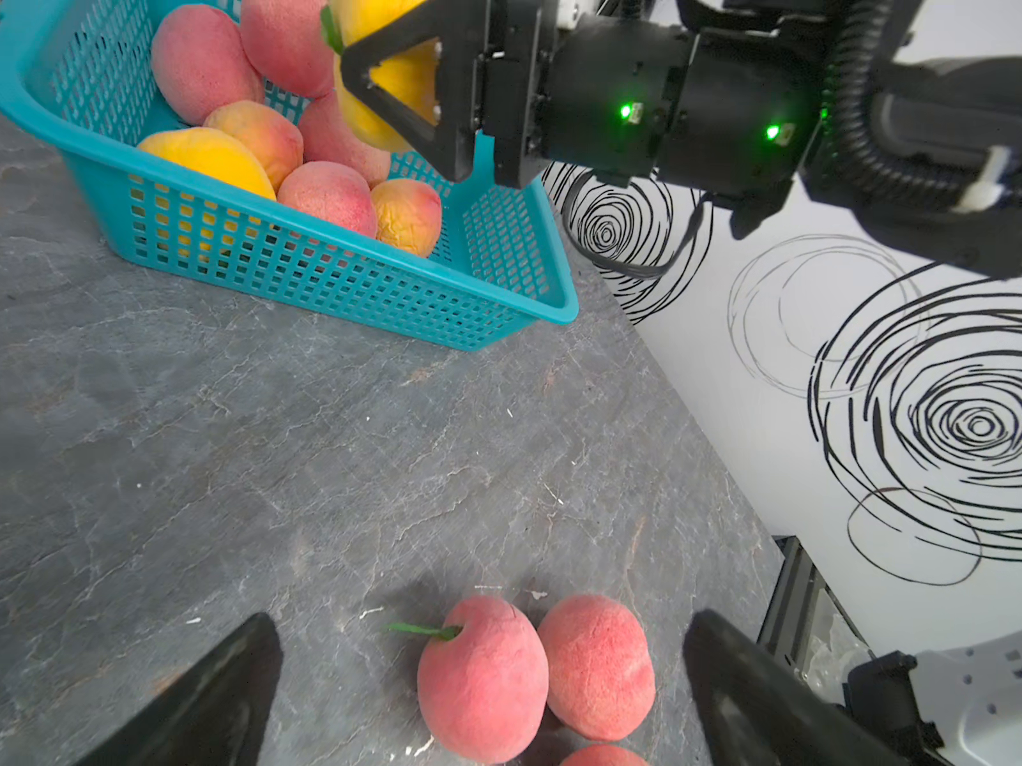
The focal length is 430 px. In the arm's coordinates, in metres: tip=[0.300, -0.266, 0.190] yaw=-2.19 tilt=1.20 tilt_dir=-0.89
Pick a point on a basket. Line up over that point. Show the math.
Basket: pixel (335, 278)
Where the gripper would land: (279, 687)
Offset right in the picture ≈ -0.035 m (measured in the arm's xy plane; from this camera angle, the point appears right of the landing spot)
Offset up in the picture ≈ 0.217 m
Picture right, in the arm's axes = (cos(yaw), sin(yaw)) = (cos(-2.19), sin(-2.19)) = (-0.580, -0.814)
Picture up, in the arm's axes = (-sin(yaw), cos(yaw)) = (0.814, -0.580)
Move = offset right × picture right + offset up × picture up = -0.035 × (-0.580, -0.814) + 0.217 × (0.814, -0.580) = (0.197, -0.097) m
New position = tip + move = (0.300, -0.266) + (0.197, -0.097) = (0.497, -0.363) m
Length of the move = √(0.197² + (-0.097)²) = 0.220 m
Lined up already (within 0.02 m)? 0.220 ≥ 0.02, so no
